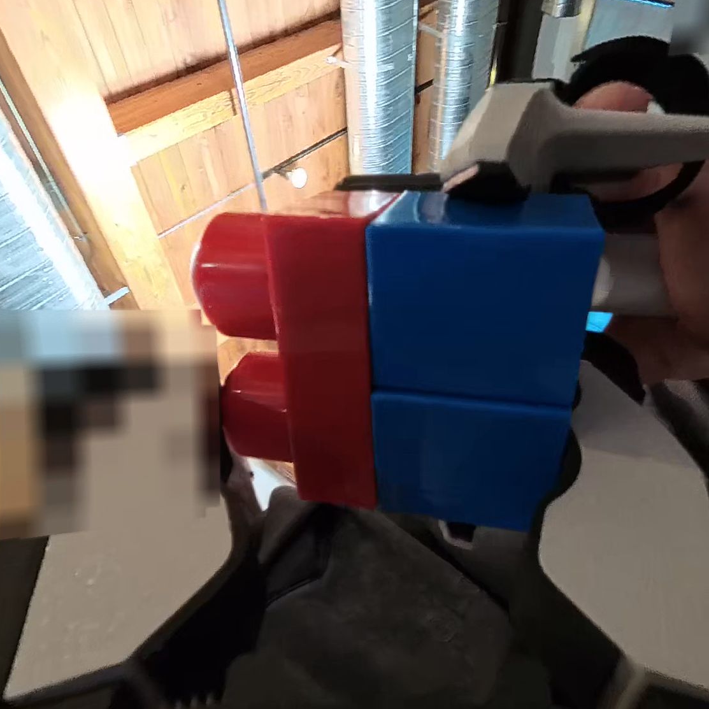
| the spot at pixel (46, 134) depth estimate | 2.00 m. |
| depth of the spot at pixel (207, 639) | 0.07 m. |
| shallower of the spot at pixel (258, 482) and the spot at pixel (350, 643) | The spot at pixel (350, 643). |
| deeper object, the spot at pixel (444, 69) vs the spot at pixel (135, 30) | The spot at pixel (444, 69). |
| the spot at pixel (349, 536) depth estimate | 0.52 m. |
